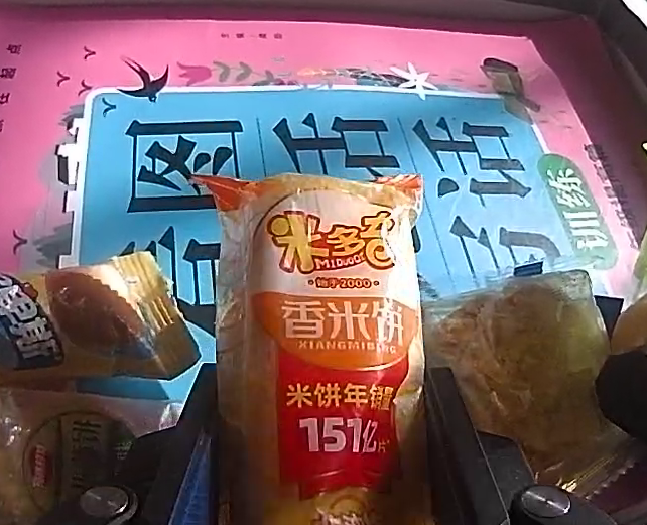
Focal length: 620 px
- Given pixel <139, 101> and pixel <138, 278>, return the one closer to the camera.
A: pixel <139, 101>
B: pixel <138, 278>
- B
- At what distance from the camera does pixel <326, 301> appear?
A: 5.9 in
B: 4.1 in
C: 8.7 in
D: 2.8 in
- B
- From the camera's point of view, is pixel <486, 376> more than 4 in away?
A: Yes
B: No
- A
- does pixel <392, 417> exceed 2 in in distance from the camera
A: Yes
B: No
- A
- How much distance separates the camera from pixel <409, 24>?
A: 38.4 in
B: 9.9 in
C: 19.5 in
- B
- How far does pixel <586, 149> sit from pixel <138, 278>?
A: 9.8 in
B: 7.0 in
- B
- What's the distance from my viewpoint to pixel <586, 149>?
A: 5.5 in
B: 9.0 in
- B
